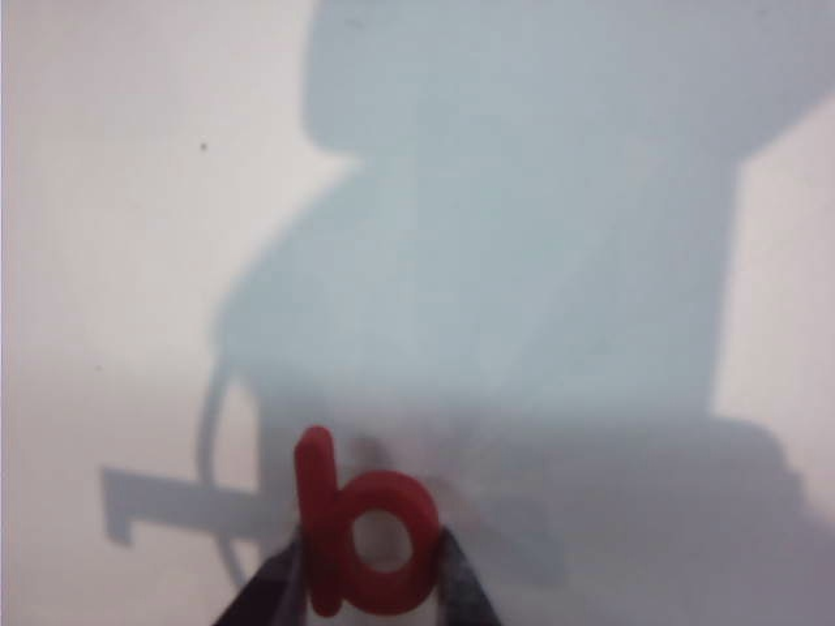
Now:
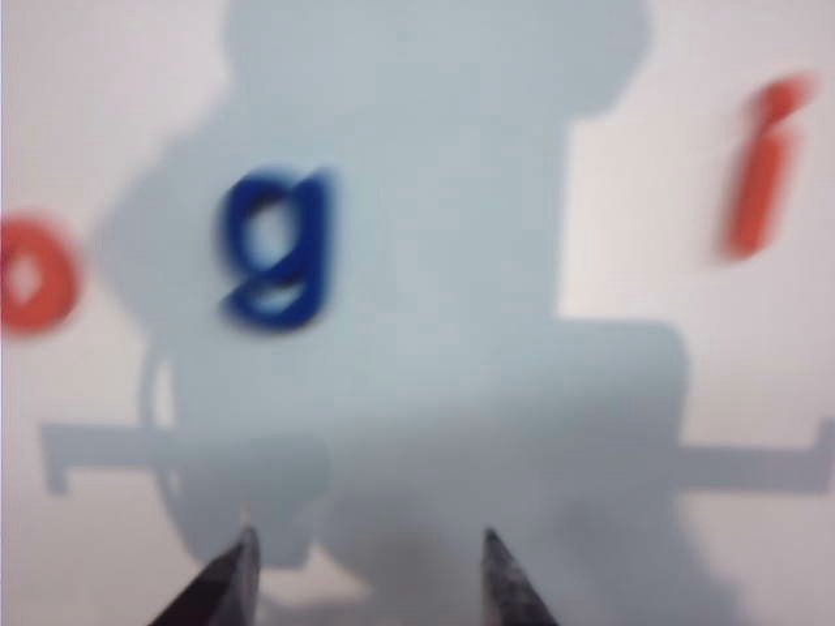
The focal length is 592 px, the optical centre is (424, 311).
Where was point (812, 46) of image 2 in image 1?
out of view
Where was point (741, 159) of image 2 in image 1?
out of view
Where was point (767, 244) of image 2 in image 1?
out of view
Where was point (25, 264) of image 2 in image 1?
out of view
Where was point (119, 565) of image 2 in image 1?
[618, 370]
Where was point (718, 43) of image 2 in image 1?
out of view
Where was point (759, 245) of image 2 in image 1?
out of view
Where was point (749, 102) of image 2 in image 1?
out of view
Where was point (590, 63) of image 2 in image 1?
out of view
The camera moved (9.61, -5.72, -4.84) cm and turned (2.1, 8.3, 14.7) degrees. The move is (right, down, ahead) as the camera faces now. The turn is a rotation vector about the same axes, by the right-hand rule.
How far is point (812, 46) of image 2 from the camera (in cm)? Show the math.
Match in image 1: out of view, so can't triangulate
Estimated depth ≈ 11.6 cm
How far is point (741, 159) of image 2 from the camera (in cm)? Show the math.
Match in image 1: out of view, so can't triangulate
Estimated depth ≈ 12.1 cm
